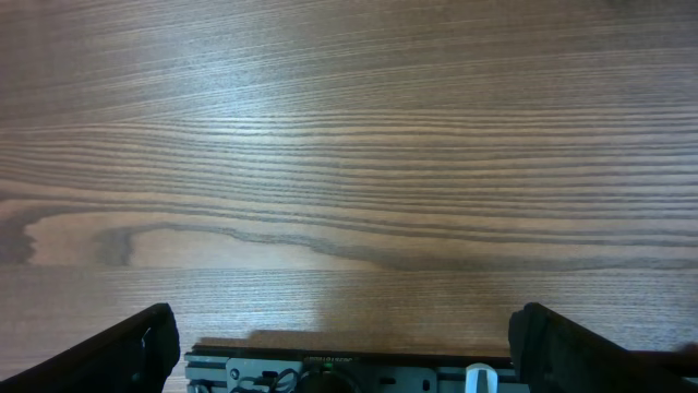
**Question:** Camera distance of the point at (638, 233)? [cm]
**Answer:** The depth is 30 cm.

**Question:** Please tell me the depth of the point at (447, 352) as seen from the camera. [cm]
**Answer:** I'd say 33 cm.

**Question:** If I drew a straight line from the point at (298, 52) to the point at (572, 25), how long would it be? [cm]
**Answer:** approx 24 cm

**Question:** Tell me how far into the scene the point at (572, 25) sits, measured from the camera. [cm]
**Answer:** It's roughly 29 cm from the lens.

